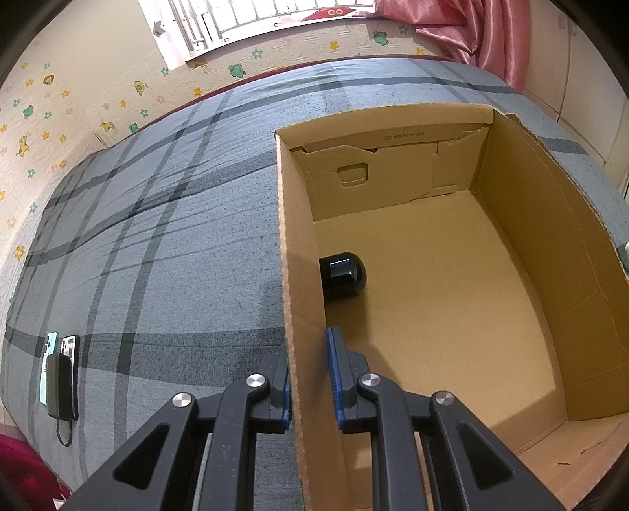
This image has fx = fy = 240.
Q: Pixel (x=349, y=140) and pixel (x=230, y=162): which of them is farther from the lens?
A: pixel (x=230, y=162)
Q: Estimate the distance from the camera to pixel (x=466, y=293). (in mm)
A: 183
Q: What's the spatial distance between pixel (x=230, y=162) and pixel (x=429, y=93)? (in mm)
A: 469
Q: Find the distance between pixel (x=496, y=274) and the camera. (in mm)
A: 182
Q: Estimate the real-world distance between pixel (x=349, y=140) and pixel (x=468, y=235). (in mm)
A: 151
Q: Pixel (x=468, y=235) nearer to the lens than pixel (x=486, y=334)?
A: no
